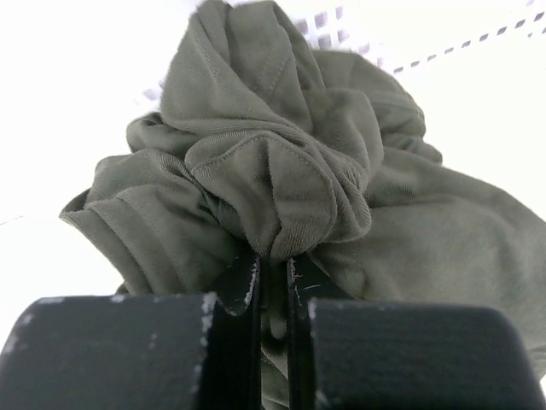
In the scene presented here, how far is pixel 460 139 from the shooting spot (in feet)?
0.870

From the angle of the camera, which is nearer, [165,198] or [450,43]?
[165,198]

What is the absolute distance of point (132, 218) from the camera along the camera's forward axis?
0.414 ft

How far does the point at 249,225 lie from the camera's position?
0.122 metres

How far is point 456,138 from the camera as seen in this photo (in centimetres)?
26.6

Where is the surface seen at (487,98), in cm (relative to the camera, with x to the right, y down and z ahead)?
(17.2, -7.6, 26.7)

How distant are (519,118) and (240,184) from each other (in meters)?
0.251

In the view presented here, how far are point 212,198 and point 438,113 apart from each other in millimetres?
220

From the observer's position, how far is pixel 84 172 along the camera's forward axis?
27.1 centimetres

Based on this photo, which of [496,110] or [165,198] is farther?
[496,110]

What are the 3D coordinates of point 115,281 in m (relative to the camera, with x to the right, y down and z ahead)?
(-0.145, 0.079, 0.300)

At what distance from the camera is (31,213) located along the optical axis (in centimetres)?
30.7

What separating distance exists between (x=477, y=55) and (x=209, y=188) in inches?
9.75

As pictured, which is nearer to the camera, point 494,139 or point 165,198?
point 165,198

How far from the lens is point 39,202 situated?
0.291 metres

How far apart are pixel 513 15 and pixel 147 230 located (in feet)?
0.918

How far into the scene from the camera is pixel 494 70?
268mm

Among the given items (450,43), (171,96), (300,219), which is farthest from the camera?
(450,43)

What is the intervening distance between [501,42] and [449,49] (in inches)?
1.72

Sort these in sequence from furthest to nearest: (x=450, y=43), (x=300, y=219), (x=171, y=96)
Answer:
(x=450, y=43), (x=171, y=96), (x=300, y=219)

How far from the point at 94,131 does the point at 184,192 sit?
0.137 metres

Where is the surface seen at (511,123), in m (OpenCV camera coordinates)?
(0.187, -0.055, 0.261)

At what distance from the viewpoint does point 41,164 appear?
248 mm
